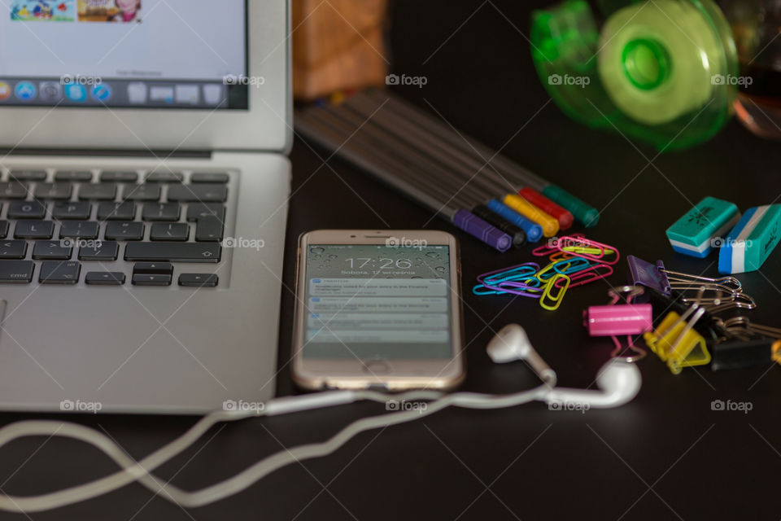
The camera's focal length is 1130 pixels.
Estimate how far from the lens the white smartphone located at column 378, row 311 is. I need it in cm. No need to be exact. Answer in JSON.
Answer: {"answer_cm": 46}
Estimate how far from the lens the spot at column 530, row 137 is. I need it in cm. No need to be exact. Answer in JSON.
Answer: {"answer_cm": 58}
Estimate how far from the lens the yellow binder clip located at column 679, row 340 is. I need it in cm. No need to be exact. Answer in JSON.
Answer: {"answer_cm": 45}
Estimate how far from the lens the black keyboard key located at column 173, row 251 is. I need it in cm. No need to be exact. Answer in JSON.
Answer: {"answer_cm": 47}
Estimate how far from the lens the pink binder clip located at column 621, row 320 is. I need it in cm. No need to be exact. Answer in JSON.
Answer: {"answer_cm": 46}
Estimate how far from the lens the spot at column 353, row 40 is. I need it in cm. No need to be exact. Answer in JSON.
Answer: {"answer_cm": 61}
